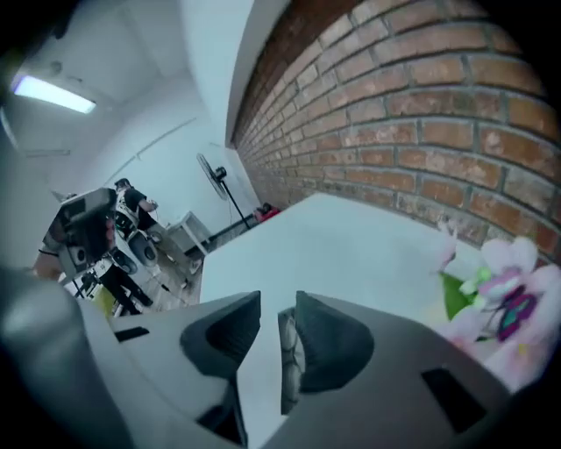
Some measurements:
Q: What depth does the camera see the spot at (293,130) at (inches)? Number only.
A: 21.2
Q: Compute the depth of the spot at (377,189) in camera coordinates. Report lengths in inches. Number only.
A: 13.4
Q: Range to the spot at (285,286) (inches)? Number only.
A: 11.1
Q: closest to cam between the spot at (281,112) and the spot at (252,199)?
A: spot at (281,112)
